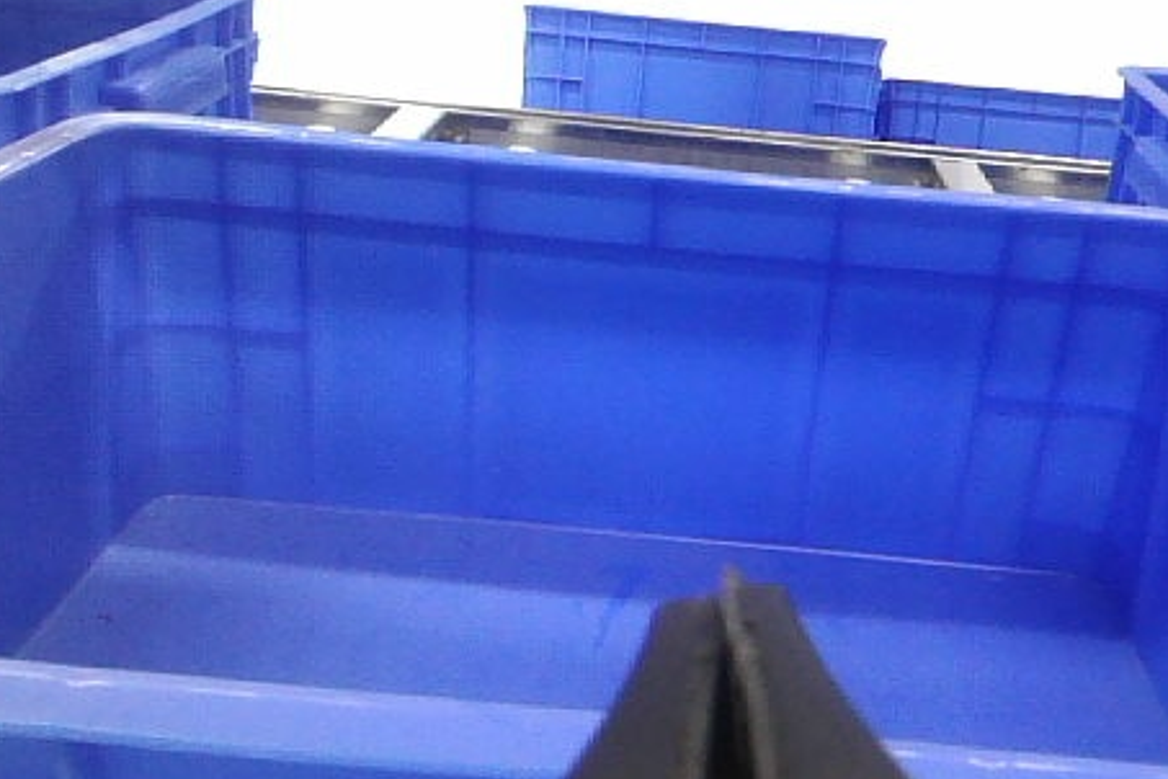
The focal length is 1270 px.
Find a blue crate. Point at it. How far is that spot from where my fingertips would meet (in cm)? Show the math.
Where the fingertips would meet: pixel (732, 690), depth ≈ 11.7 cm
Blue crate: pixel (589, 60), depth ≈ 152.3 cm
Ahead = object depth − fingertip depth = 152.3 − 11.7 = 140.6 cm
Right of the fingertips ≈ -13.5 cm
Down from the fingertips ≈ -36.9 cm
Total distance = √(ahead² + right² + down²) = √(140.6² + (-13.5)² + (-36.9)²) = 146.0 cm
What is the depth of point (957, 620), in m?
0.499
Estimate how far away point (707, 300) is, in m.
0.491
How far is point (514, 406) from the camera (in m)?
0.509
